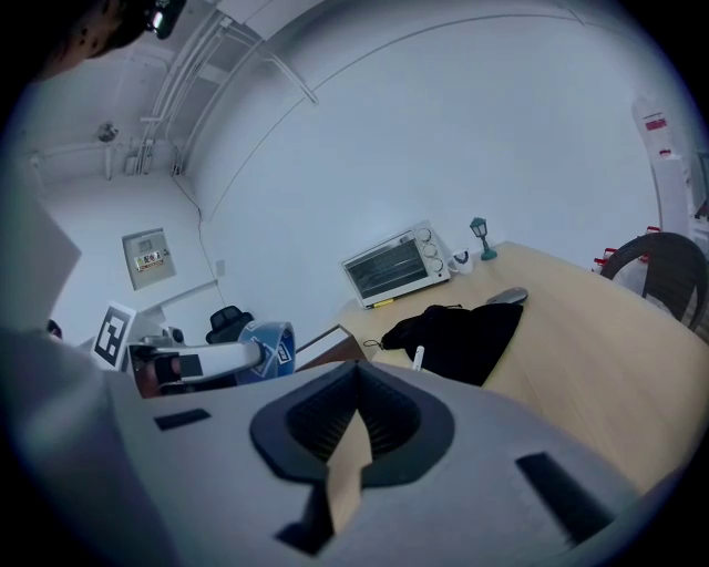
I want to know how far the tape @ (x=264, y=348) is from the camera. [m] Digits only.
0.14

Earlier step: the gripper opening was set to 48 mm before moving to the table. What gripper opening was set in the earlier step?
48 mm

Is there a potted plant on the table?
No, there is no potted plant on the table.

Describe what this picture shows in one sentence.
A wide fisheye view from a gripper shows a light wooden table against a white wall, with a toaster oven, a small lantern-style lamp, a cup and a black cloth-like item on it.

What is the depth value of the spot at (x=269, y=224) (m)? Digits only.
1.15

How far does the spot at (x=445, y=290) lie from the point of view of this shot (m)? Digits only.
0.58

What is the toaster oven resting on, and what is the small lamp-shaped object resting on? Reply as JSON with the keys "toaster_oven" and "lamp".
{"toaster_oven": "on the table", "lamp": "on the table"}

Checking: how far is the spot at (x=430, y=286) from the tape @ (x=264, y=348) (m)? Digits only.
0.69

